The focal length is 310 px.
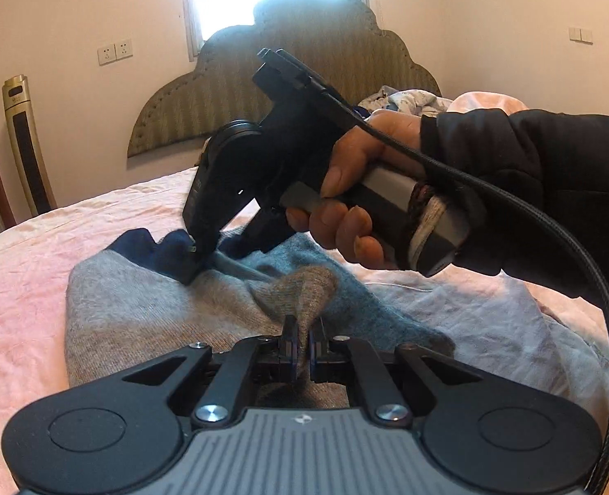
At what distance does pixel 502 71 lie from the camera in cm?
138.7

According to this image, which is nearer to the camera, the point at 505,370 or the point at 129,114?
the point at 505,370

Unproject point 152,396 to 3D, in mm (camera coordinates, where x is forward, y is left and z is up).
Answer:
(61, 37, -36)

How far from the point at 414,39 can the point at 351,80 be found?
676mm

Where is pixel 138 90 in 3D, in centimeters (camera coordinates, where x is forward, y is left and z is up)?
(109.3, 73.6, 69.8)

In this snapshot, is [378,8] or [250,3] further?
[378,8]

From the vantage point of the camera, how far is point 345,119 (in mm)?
154

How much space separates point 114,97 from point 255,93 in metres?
0.675

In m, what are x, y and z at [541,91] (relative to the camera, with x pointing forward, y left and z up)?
(1.177, -1.342, 0.886)

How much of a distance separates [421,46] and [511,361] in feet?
7.232

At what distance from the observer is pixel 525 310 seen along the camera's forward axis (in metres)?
0.186

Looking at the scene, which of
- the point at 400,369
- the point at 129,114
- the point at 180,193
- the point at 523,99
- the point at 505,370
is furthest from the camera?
the point at 523,99

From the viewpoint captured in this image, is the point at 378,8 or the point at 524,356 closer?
the point at 524,356

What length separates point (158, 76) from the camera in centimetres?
111.3

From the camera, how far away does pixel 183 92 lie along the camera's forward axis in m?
1.180

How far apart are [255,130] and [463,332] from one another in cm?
18.8

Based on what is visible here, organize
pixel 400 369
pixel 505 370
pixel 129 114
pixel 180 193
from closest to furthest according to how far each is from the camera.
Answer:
pixel 400 369 < pixel 505 370 < pixel 180 193 < pixel 129 114

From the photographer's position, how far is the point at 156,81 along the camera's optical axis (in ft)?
3.670

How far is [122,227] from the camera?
417 millimetres

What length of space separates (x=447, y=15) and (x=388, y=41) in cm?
62.1

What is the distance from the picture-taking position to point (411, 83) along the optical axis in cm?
173.1

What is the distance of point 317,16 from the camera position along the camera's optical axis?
1.296 meters

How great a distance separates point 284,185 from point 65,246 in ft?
1.373
